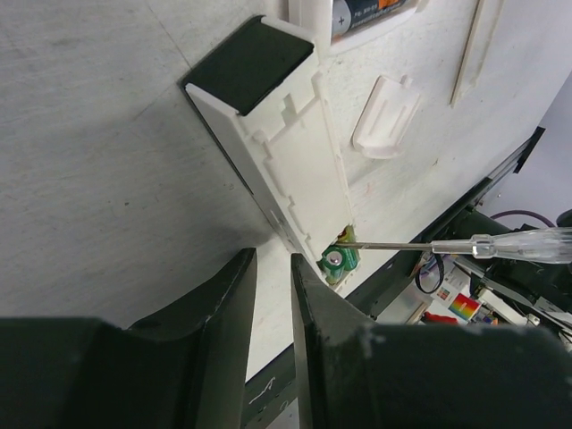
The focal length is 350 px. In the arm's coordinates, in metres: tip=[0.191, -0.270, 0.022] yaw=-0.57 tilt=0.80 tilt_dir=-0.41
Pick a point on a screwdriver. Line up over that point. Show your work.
Screwdriver: at (549, 245)
Going straight down, the gripper lands at: (257, 246)
Error right in the picture ≈ 0.065 m
Error up in the picture ≈ 0.021 m
Picture right, in the arm's axes = (cos(yaw), sin(yaw)) = (cos(-0.57), sin(-0.57)) = (0.842, -0.540)
Picture up, in the arm's axes = (-sin(yaw), cos(yaw)) = (0.540, 0.842)
Move = error right × picture right + error up × picture up = 0.065 × (0.842, -0.540) + 0.021 × (0.540, 0.842) = (0.066, -0.017) m
Goal = tip + move = (0.191, -0.270) + (0.066, -0.017) = (0.257, -0.287) m
Distance to move = √(0.066² + (-0.017)²) = 0.068 m
Lined up to begin with (within 0.02 m)? 0.068 ≥ 0.02, so no
